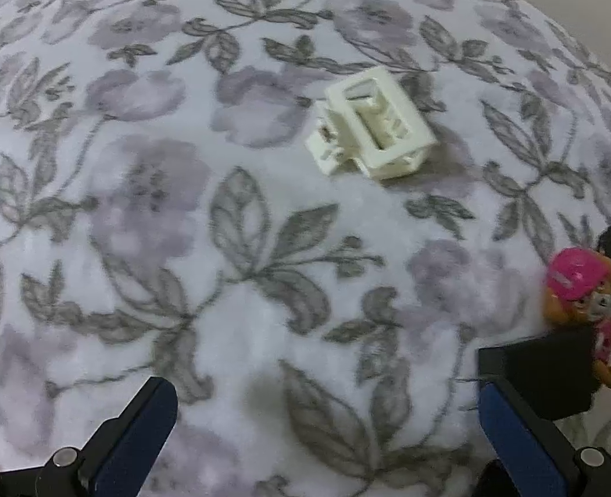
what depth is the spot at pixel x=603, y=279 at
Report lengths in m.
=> 0.131
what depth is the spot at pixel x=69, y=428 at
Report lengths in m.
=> 0.121
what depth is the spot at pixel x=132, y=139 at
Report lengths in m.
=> 0.166
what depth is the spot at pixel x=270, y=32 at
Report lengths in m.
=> 0.198
